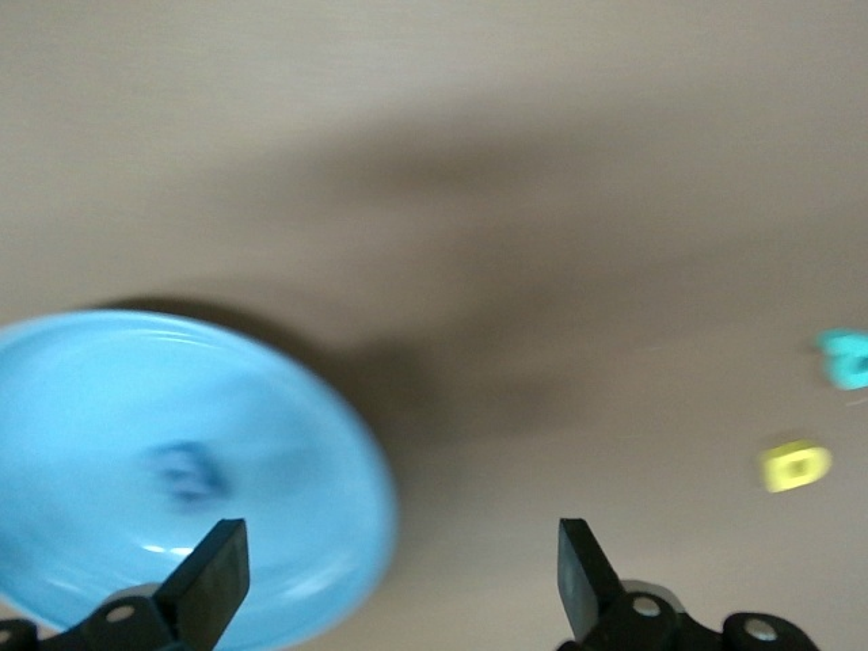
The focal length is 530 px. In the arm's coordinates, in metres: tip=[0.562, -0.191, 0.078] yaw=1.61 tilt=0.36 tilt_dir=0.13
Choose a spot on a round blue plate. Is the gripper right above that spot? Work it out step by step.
Round blue plate: at (109, 406)
Spot straight below the gripper: (408, 388)
Error right in the picture ≈ -0.133 m
Error up in the picture ≈ 0.000 m
Picture right, in the arm's axes = (cos(yaw), sin(yaw)) = (cos(1.61), sin(1.61)) = (-0.039, 0.999)
Picture up, in the arm's axes = (-sin(yaw), cos(yaw)) = (-0.999, -0.039)
Move = error right × picture right + error up × picture up = -0.133 × (-0.039, 0.999) + 0.000 × (-0.999, -0.039) = (0.005, -0.133) m
Target = tip + move = (0.562, -0.191) + (0.005, -0.133) = (0.567, -0.324) m
Distance to move = √(0.005² + (-0.133)²) = 0.133 m
Lined up (within 0.02 m)? 0.133 ≥ 0.02, so no
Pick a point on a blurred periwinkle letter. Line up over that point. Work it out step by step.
Blurred periwinkle letter: at (185, 474)
Spot straight below the gripper: (408, 388)
Error right in the picture ≈ -0.104 m
Error up in the picture ≈ -0.034 m
Picture right, in the arm's axes = (cos(yaw), sin(yaw)) = (cos(1.61), sin(1.61)) = (-0.039, 0.999)
Picture up, in the arm's axes = (-sin(yaw), cos(yaw)) = (-0.999, -0.039)
Move = error right × picture right + error up × picture up = -0.104 × (-0.039, 0.999) + (-0.034) × (-0.999, -0.039) = (0.038, -0.103) m
Target = tip + move = (0.562, -0.191) + (0.038, -0.103) = (0.600, -0.294) m
Distance to move = √(0.038² + (-0.103)²) = 0.110 m
Lined up before the move (within 0.02 m)? 0.110 ≥ 0.02, so no
